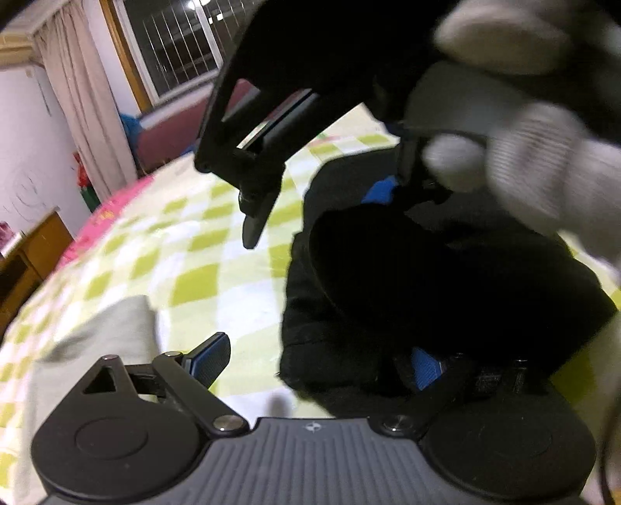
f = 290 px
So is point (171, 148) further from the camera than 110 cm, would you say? Yes.
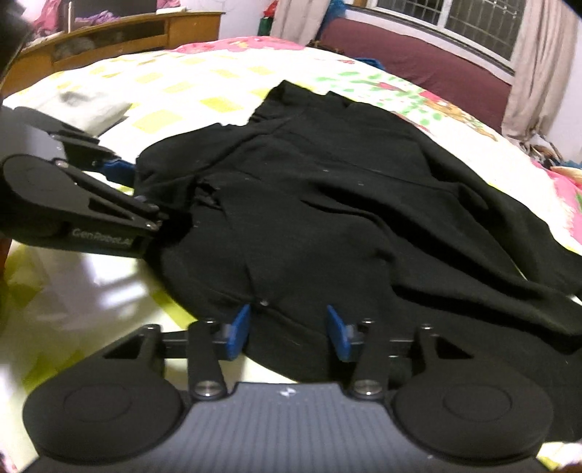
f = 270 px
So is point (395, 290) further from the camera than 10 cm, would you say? Yes.
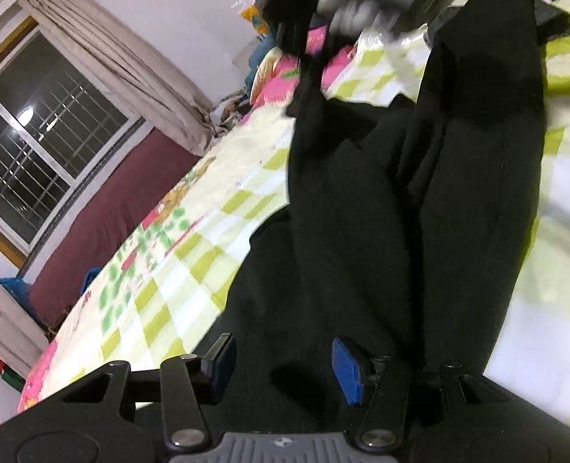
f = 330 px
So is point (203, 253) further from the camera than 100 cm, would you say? No.
